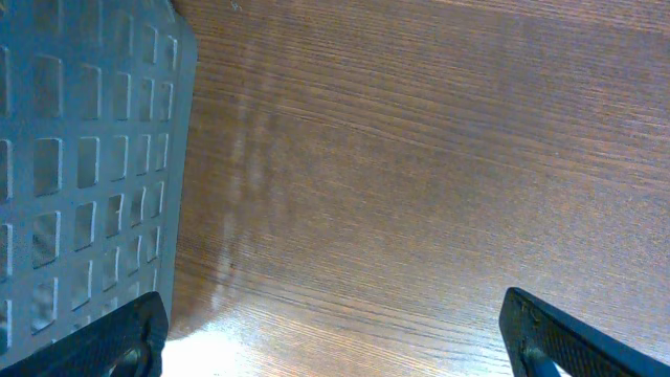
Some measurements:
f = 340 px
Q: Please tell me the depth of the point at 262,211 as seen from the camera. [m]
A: 0.303 m
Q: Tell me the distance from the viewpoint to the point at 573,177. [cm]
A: 25.0 cm
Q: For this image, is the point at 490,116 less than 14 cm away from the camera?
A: No
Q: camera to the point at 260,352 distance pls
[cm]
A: 32.4 cm
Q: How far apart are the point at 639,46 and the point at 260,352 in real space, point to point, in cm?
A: 38.9 cm
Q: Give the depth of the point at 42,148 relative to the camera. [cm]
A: 16.0 cm
